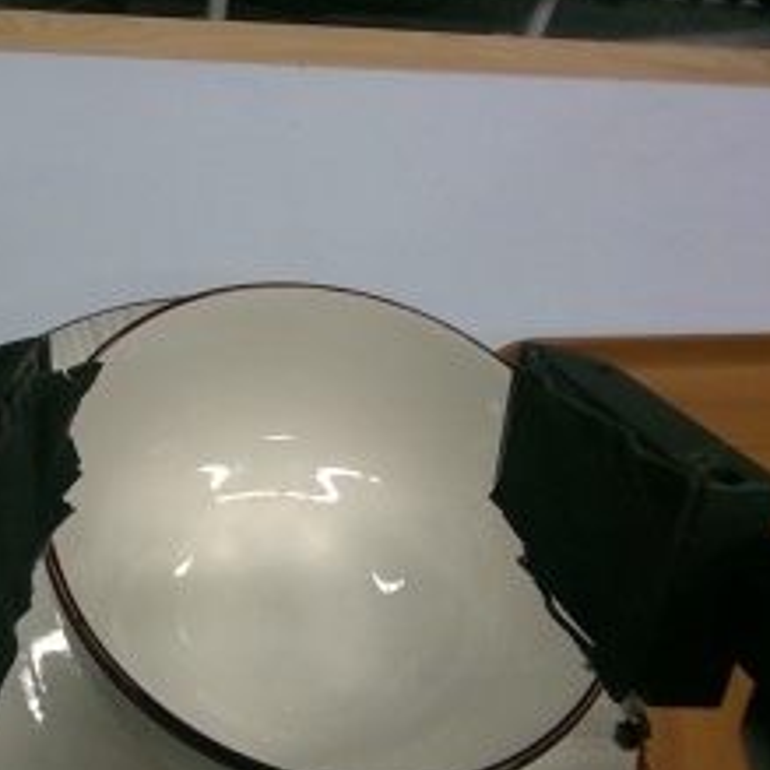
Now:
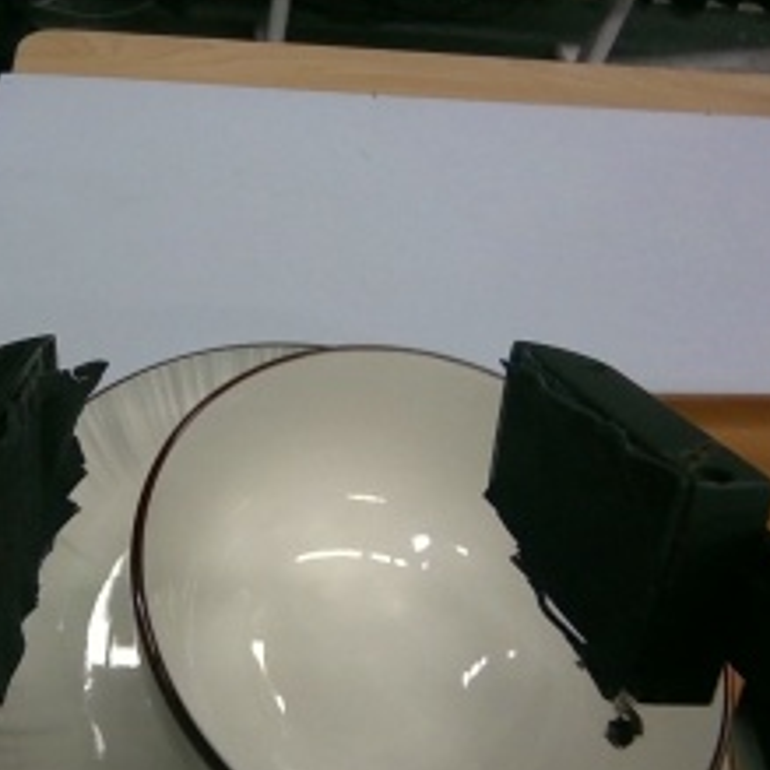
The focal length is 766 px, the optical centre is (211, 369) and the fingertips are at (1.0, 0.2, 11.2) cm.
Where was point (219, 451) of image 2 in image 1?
[144, 394]
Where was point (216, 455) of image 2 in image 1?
[139, 398]
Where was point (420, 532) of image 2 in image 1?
[342, 469]
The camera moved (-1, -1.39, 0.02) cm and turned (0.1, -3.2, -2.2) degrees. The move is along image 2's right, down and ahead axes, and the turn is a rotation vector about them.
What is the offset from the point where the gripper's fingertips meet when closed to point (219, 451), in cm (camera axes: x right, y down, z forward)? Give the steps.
In image 1: (144, 394)
Lens distortion: small
Without the rotation = (144, 394) rotated by (-0.1, 3.2, 2.2) degrees = (186, 393)
Disparity in y = 393 − 451 = -58 px
Pixels from centre = 393 − 369 = 24 px
Depth = (focal length × move down − pixels from centre × move ahead) ÷ disparity = (766 × (-1.39) − 24 × 0.02) ÷ (-58) = (-1064.74 − 0.48) ÷ (-58) = -1065.22 ÷ (-58) = 18.4 cm
Right of the camera = (x − centre x) × depth ÷ focal length = (219 − 211) × 18.4 ÷ 766 = 0.2 cm
Down from the camera = (y − centre y) × depth ÷ focal length = (451 − 369) × 18.4 ÷ 766 = 2.0 cm
From the fingertips = (right, down, depth) − fingertips = (0.2, 2.0, 18.4) − (1.0, 0.2, 11.2) = (-0.8, 1.8, 7.2) cm
Is that point where the fingertips would close? no
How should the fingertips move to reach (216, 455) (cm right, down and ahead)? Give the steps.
In image 1: (139, 398)
Lens distortion: small
Without the rotation = (139, 398) rotated by (-0.1, 3.2, 2.2) degrees = (181, 397)
Disparity in y = 397 − 455 = -58 px
Pixels from centre = 397 − 369 = 28 px
Depth = (focal length × move down − pixels from centre × move ahead) ÷ disparity = (766 × (-1.39) − 28 × 0.02) ÷ (-58) = (-1064.74 − 0.56) ÷ (-58) = -1065.3 ÷ (-58) = 18.4 cm
Right of the camera = (x − centre x) × depth ÷ focal length = (216 − 211) × 18.4 ÷ 766 = 0.1 cm
Down from the camera = (y − centre y) × depth ÷ focal length = (455 − 369) × 18.4 ÷ 766 = 2.1 cm
From the fingertips = (right, down, depth) − fingertips = (0.1, 2.1, 18.4) − (1.0, 0.2, 11.2) = (-0.9, 1.9, 7.2) cm
Is that point where the fingertips would close? no
